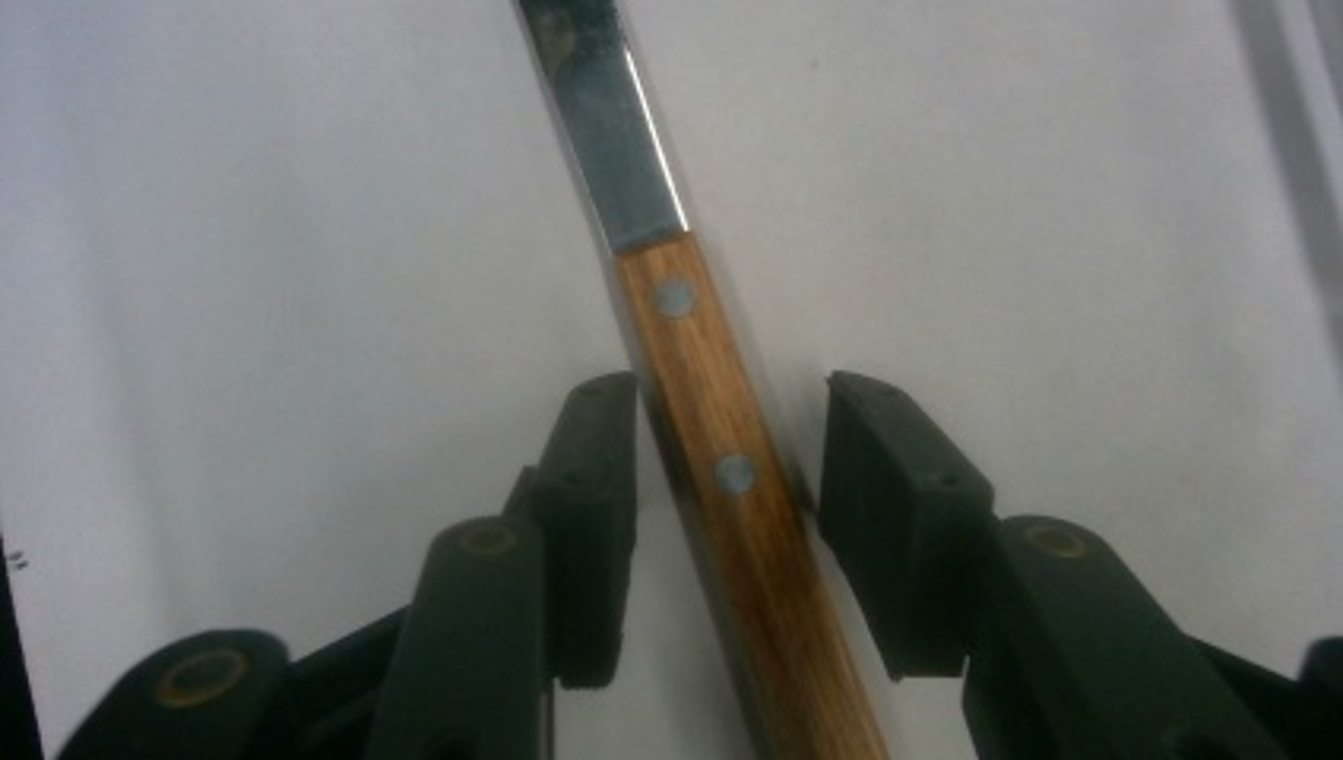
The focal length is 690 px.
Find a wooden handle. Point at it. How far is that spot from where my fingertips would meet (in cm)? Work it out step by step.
Where the fingertips would meet: at (725, 420), depth ~ 11.2 cm
Wooden handle: at (818, 723), depth ~ 9.8 cm
Forward = object depth - fingertip depth = 9.8 - 11.2 = -1.4 cm
Right of the fingertips ~ 1.2 cm
Down from the fingertips ~ 4.2 cm
Straight-line distance = sqrt(forward**2 + right**2 + down**2) = sqrt((-1.4)**2 + 1.2**2 + 4.2**2) = 4.6 cm
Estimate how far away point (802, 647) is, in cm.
9.8
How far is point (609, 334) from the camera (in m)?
0.11
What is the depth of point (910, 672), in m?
0.07
